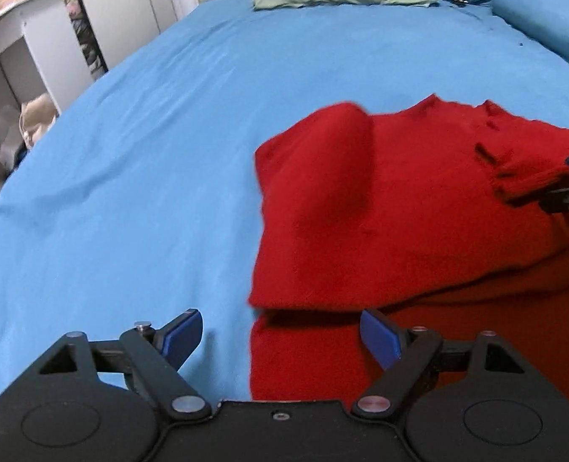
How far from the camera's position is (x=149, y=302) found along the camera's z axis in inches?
7.23

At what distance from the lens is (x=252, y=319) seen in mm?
170

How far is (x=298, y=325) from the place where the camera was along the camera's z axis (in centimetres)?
16.2

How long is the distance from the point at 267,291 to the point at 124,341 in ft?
0.26

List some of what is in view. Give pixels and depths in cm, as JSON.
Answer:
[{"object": "blue bed", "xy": [138, 161], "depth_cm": 29.0}, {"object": "red sweater", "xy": [390, 211], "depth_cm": 19.0}]

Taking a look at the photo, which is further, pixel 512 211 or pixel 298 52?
pixel 298 52

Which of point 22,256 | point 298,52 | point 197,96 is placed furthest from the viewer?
point 298,52

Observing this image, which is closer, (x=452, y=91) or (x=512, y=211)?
(x=512, y=211)

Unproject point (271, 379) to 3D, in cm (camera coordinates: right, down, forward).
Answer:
(-0.7, 7.4, 14.4)

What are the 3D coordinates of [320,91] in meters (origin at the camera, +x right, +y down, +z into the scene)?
(0.043, -0.164, 0.343)

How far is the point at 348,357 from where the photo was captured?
146 mm

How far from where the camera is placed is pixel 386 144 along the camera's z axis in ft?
0.81

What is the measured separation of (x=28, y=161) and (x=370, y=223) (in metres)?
0.45

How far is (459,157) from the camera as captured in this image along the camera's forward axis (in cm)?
22.4

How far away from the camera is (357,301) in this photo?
6.07 inches

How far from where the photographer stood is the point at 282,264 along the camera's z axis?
0.16 m

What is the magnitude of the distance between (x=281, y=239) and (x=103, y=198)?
0.635 ft

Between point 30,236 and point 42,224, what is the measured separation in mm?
17
